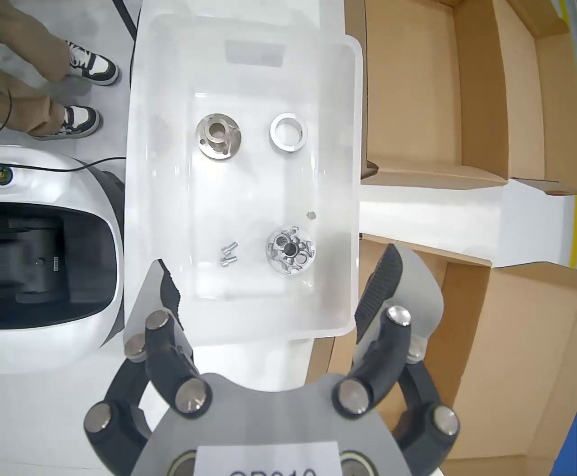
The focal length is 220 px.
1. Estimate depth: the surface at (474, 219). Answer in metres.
0.35 m.
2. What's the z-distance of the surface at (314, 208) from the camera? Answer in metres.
0.31 m.
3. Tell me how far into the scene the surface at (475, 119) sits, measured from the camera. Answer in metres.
0.29 m.
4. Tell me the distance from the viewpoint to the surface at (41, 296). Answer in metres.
0.53 m.
